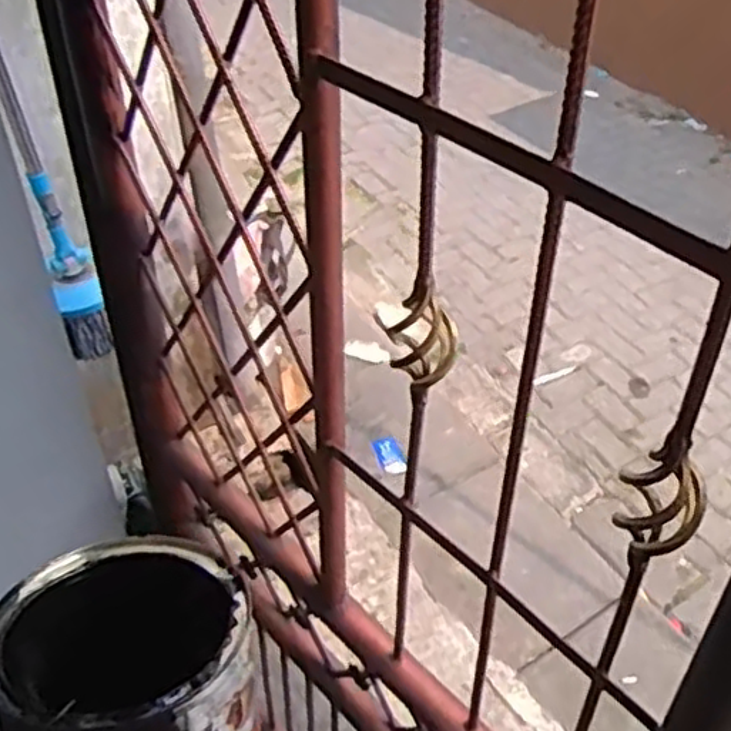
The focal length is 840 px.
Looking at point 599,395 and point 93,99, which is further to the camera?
point 599,395

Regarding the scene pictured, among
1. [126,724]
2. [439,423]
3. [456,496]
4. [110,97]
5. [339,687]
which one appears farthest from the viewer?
[439,423]

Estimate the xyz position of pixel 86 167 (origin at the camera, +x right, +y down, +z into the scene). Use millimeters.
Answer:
(-345, -247, 1070)

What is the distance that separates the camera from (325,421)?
85.3cm

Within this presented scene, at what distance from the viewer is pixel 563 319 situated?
2.89m

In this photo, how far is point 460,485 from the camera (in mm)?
2459

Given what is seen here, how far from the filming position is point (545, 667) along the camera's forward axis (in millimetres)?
2047

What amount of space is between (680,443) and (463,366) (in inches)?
93.23

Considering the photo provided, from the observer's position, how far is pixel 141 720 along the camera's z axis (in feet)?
0.99

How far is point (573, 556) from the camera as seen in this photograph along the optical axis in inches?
95.59

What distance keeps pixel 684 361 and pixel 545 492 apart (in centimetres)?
69.2

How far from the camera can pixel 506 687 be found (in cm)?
197.1

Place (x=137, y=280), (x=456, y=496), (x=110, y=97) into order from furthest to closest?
(x=456, y=496) → (x=137, y=280) → (x=110, y=97)

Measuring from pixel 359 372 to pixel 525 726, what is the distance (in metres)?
1.29

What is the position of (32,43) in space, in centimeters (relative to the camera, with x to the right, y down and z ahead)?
(-62.4, -60.8, 162.2)

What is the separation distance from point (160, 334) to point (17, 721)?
2.869 feet

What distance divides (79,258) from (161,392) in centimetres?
28.5

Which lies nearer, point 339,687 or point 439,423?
point 339,687

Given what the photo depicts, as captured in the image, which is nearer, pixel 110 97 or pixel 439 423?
pixel 110 97

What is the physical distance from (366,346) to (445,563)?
92.0 centimetres

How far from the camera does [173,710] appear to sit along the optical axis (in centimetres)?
30.6

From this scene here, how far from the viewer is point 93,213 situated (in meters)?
1.06

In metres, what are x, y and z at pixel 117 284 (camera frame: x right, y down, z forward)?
(-0.312, -0.104, 1.095)
